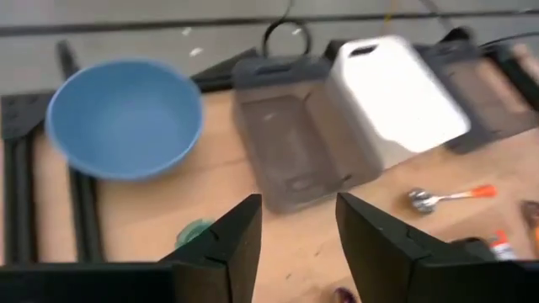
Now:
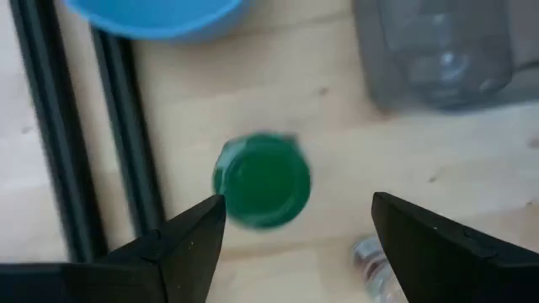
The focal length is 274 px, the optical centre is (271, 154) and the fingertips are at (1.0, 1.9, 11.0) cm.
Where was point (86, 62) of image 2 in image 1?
[54, 203]
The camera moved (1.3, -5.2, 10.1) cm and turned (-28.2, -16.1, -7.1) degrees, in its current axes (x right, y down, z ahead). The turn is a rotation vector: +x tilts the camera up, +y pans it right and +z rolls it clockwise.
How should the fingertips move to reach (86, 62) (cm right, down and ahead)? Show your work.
Match in image 1: (54, 203)
Lens distortion: small
Corrected for the turn = (54, 203) rotated by (28.2, 16.1, 7.1) degrees = (156, 47)
Disparity in x = 156 − 86 = 70 px
Pixels from centre = 156 − 271 = -115 px
Depth = (focal length × move right − pixels from centre × move ahead) / disparity = (274 × 1.3 − (-115) × 10.1) / 70 = (356.2 − (-1161.5)) / 70 = 1517.7 / 70 = 21.7 cm
Right of the camera ≈ -14.9 cm
Down from the camera ≈ -7.4 cm
Offset = (right, down, depth) − fingertips = (-14.9, -7.4, 21.7) − (1.0, 1.9, 11.0) = (-15.9, -9.3, 10.7) cm
Would closing now pinch that exact spot? no
